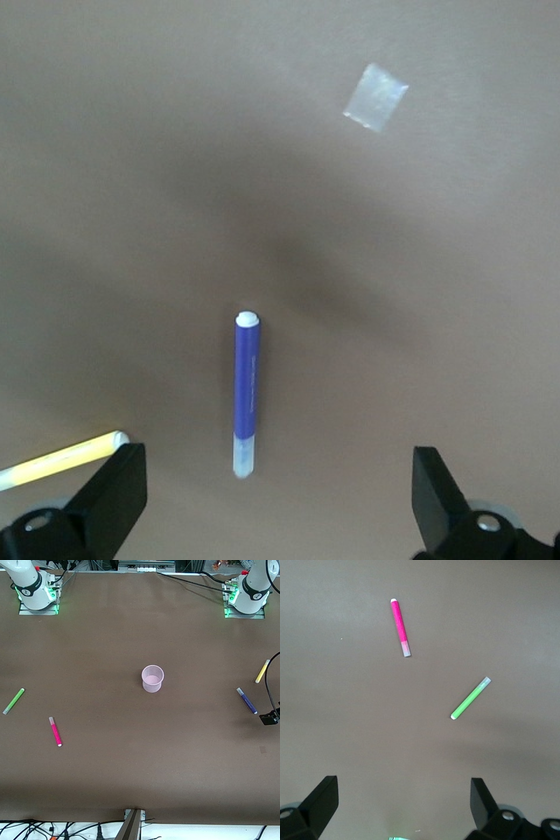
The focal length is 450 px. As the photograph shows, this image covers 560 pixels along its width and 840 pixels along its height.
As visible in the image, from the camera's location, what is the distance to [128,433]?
0.349 meters

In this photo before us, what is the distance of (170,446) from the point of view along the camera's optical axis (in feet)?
1.148

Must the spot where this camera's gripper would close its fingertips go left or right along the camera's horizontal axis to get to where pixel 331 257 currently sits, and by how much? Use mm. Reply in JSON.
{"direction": "right", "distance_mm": 33}

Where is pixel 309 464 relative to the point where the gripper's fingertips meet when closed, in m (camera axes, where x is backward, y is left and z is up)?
(-0.179, -0.023, -0.077)

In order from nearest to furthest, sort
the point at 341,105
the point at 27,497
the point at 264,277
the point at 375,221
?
the point at 341,105, the point at 375,221, the point at 264,277, the point at 27,497

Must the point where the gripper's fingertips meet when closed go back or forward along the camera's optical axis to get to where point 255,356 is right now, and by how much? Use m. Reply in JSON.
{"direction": "forward", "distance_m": 0.145}

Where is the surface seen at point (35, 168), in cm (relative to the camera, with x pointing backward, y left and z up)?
(-28.5, 14.9, 6.8)

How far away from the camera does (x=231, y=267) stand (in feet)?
0.967

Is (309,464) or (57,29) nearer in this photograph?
(57,29)

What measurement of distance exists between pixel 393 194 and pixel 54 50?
0.209m

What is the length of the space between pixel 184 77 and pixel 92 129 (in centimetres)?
6.3

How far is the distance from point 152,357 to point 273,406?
0.093 metres

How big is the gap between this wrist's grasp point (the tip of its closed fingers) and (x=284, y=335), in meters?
0.146

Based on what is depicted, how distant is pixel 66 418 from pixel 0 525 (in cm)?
13.7

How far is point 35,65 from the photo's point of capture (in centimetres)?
26.4

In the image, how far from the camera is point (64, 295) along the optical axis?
31.4 cm

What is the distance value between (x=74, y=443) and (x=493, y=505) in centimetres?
32.9

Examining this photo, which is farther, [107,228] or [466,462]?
[466,462]

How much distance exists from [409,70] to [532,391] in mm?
227

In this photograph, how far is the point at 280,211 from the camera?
0.914 feet

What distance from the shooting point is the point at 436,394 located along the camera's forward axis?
1.021ft

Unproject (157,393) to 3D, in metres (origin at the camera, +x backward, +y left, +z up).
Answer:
(-0.334, 0.089, -0.083)

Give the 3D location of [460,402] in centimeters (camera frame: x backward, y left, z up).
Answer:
(-31.2, -12.8, -8.7)

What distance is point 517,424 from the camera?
1.026 feet

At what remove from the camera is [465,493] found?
0.338m

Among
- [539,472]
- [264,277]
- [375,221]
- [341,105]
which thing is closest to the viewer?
[341,105]

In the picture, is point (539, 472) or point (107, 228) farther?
point (539, 472)
